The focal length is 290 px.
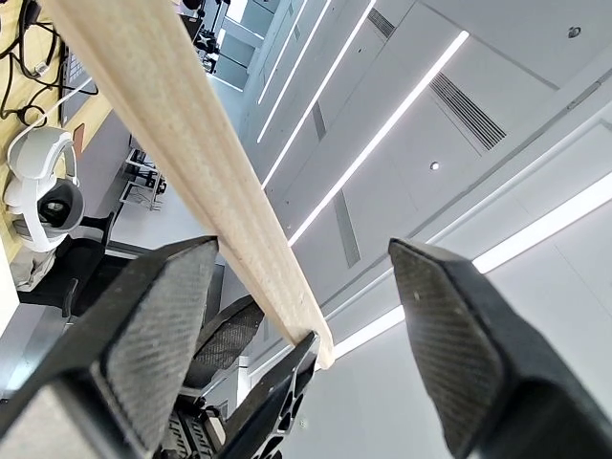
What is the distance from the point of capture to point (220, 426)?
15.6cm

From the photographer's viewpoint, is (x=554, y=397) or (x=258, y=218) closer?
(x=554, y=397)

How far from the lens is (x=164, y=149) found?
8.6 centimetres

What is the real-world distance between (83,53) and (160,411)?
89 mm

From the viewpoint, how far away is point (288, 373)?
0.121 metres

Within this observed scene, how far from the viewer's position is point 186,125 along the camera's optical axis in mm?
87

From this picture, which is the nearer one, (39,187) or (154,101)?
(154,101)

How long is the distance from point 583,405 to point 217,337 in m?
0.145

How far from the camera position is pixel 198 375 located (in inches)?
6.07

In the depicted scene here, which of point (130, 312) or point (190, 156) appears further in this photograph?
point (190, 156)

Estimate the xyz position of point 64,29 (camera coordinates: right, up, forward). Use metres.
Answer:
(-0.059, 0.051, 0.070)

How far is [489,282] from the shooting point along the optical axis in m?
0.063

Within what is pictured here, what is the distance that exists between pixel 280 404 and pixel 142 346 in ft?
0.260

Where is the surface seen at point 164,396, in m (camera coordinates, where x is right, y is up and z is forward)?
(-0.032, -0.036, 0.066)

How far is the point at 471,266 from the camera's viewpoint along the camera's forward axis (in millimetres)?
68

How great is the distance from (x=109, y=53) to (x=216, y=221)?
5.3cm

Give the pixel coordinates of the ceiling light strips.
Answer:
[382, 131]

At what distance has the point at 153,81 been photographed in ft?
0.261
